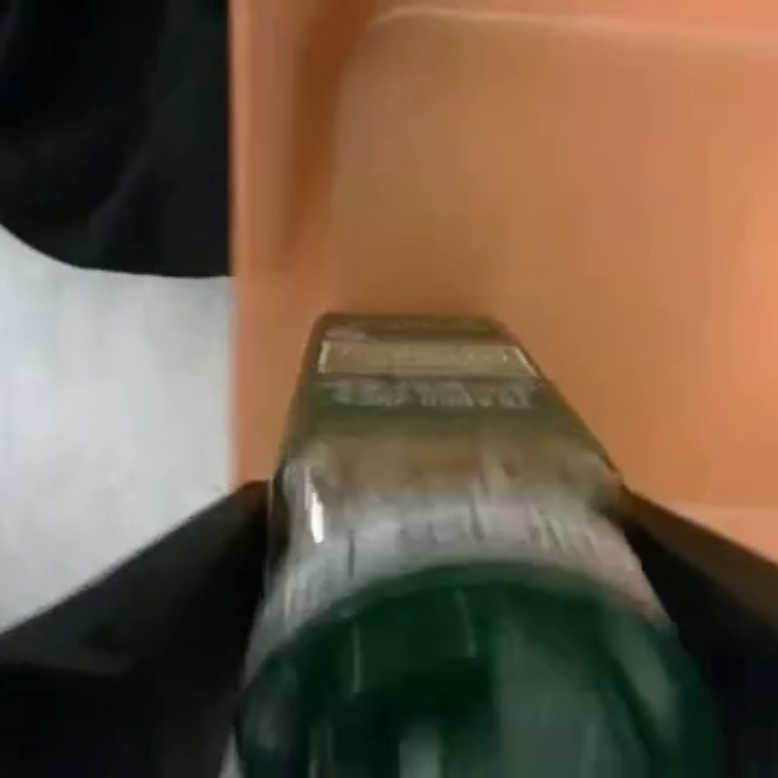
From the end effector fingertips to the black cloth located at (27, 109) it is 102 mm.
